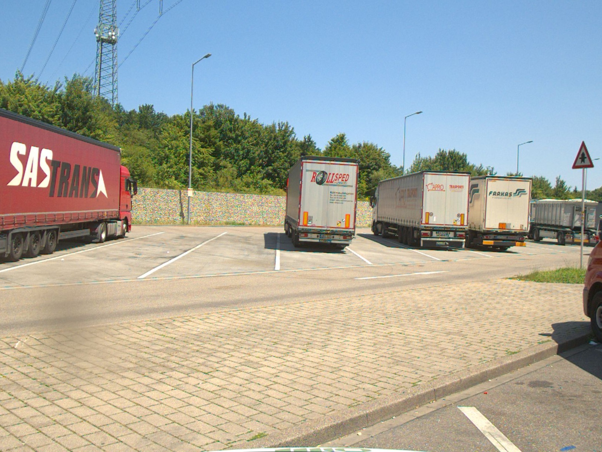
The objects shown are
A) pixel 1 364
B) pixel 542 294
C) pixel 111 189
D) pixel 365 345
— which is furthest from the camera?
pixel 111 189

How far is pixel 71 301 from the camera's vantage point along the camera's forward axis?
34.9ft

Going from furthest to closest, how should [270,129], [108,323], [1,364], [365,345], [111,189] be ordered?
[270,129]
[111,189]
[108,323]
[365,345]
[1,364]

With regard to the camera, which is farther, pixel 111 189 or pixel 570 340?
pixel 111 189

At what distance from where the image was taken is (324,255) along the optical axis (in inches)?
974

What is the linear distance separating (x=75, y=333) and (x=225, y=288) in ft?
21.1

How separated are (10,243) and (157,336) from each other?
37.8 ft

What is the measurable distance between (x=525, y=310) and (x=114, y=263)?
12.6 metres

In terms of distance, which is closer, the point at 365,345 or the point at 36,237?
the point at 365,345

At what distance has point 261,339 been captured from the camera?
7.07 metres

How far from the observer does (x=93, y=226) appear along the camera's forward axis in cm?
2535

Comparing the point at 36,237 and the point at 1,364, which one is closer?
the point at 1,364

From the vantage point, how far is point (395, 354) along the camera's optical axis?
6724mm

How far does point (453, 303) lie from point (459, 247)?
84.0 ft

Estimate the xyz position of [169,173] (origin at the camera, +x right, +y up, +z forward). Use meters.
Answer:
(-10.90, 4.12, 50.06)

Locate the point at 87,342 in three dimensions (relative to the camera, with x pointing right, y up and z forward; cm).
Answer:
(-237, -123, 671)

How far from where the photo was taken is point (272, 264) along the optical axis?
807 inches

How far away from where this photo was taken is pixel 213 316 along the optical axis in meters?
8.46

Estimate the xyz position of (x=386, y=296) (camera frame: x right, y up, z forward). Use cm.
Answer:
(159, -124, 1126)

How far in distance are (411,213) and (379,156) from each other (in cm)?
3976

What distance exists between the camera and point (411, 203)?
34.6m

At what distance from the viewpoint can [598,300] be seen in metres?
8.44

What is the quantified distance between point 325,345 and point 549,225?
4670cm
